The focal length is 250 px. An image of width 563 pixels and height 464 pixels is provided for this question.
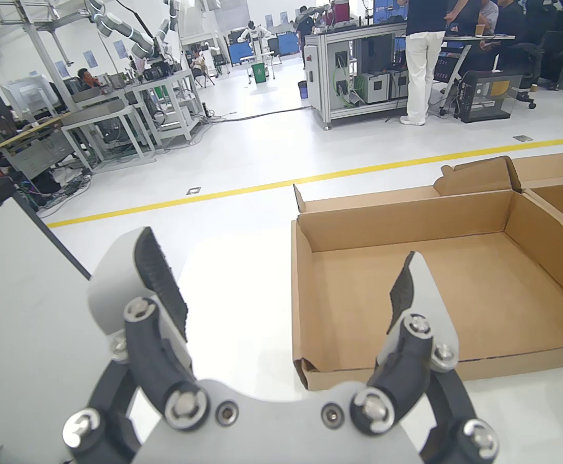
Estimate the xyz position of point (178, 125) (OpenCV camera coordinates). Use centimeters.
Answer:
(-141.9, -147.8, 341.6)

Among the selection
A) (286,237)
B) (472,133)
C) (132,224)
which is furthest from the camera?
(472,133)

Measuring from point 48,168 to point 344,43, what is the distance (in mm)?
3954

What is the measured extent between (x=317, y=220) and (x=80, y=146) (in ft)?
14.812

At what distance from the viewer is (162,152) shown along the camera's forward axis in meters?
3.341

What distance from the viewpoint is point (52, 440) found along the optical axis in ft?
1.080

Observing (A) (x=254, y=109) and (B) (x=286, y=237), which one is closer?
(B) (x=286, y=237)

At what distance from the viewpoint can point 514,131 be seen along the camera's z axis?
2231mm

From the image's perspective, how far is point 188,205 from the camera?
7.005ft

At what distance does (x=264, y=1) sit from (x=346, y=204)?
6411 millimetres

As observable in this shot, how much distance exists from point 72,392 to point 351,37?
3.147 metres

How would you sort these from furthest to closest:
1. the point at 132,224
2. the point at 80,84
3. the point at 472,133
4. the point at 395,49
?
1. the point at 80,84
2. the point at 395,49
3. the point at 472,133
4. the point at 132,224

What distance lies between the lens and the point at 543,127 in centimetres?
222.1

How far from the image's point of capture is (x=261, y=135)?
10.292 feet

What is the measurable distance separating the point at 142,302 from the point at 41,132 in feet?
14.433

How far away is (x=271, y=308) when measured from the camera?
1.107ft

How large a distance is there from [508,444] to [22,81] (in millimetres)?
4745

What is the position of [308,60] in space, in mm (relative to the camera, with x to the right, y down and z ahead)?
(317, -1994, 2894)

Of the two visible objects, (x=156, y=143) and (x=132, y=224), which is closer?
(x=132, y=224)

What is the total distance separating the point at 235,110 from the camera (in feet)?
13.699

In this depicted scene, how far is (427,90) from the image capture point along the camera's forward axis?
7.643 ft

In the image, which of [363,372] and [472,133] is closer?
[363,372]

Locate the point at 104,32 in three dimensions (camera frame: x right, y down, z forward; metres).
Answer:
(-1.820, -2.055, 2.416)
